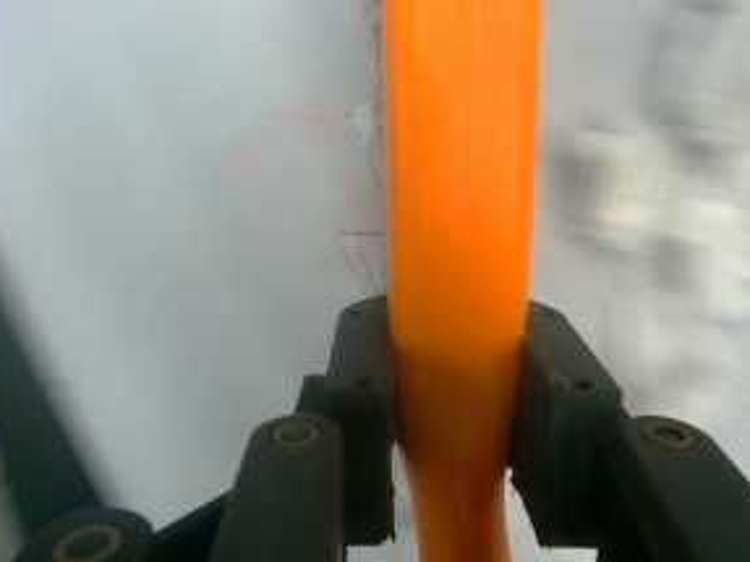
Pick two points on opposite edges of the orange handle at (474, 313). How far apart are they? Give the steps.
Real span ≈ 2.1 cm
Opposite edges: (390, 313), (523, 313)
Apparent span = 523 - 390 = 133 px
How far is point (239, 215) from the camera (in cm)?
16.2
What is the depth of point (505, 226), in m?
0.082
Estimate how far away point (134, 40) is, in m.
0.162
